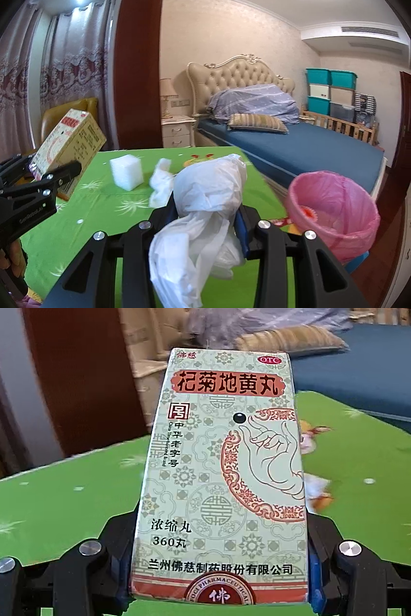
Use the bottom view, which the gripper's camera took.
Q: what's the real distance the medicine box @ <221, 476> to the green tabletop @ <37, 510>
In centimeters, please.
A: 42 centimeters
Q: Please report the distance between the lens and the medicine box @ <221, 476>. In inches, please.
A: 4 inches
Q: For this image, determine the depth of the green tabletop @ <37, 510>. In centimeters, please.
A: 37 centimeters
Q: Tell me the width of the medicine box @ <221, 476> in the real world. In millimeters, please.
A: 51 millimeters
